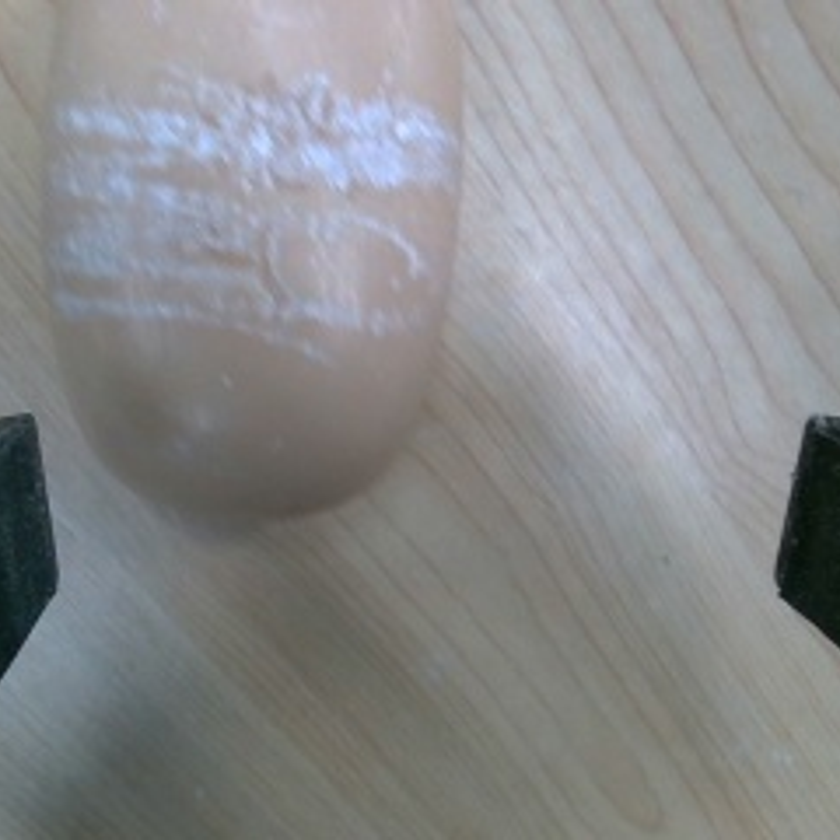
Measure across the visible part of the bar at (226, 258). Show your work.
True span ≈ 5.5 cm
Opposite edges: (47, 258), (453, 258)
Span in the image = 453 - 47 = 406 px
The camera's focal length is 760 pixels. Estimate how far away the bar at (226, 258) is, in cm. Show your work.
Distance from the camera = focal length × true span / span in the image = 760 × 5.5 / 406 = 10.3 cm
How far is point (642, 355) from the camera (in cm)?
13.4
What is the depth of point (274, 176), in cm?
9.6
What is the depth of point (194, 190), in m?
0.096
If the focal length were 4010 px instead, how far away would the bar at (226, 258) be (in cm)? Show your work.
Distance from the camera = focal length × true span / span in the image = 4010 × 5.5 / 406 = 54.3 cm
